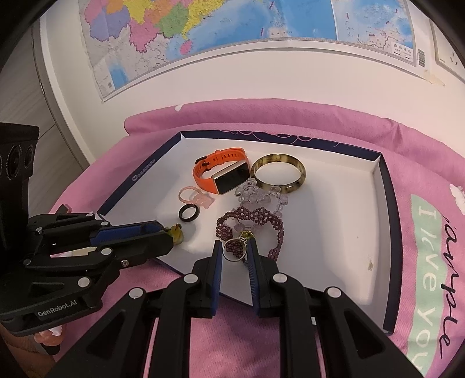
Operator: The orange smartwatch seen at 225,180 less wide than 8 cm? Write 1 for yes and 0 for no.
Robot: 1
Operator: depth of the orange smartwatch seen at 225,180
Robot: 18.1 cm.
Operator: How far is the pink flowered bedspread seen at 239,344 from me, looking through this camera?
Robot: 9.3 cm.
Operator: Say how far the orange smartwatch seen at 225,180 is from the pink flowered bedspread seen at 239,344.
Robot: 14.8 cm.
